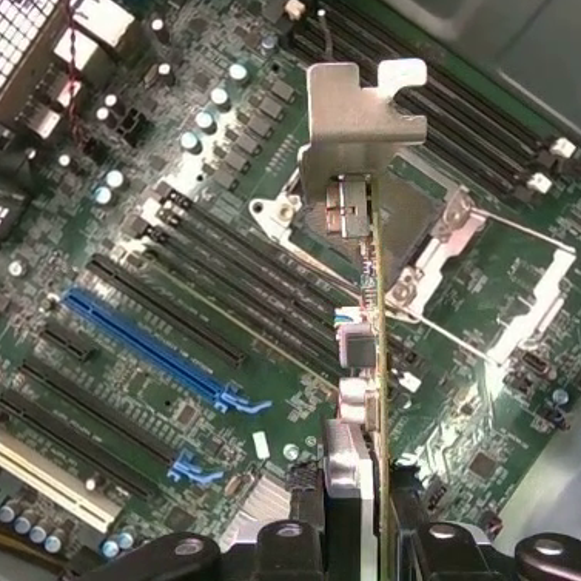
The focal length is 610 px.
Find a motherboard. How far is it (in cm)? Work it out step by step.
Location: (130, 386)
Endpoints: (29, 161), (528, 469)
Apparent span = √((528 − 29)² + (469 − 161)²) = 586 px
Physical span ≈ 29.4 cm
Depth = focal length × physical span / apparent span = 610 × 29.4 / 586 = 30.6 cm
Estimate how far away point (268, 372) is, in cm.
30.5
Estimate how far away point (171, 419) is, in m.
0.304
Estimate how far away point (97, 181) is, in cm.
29.9
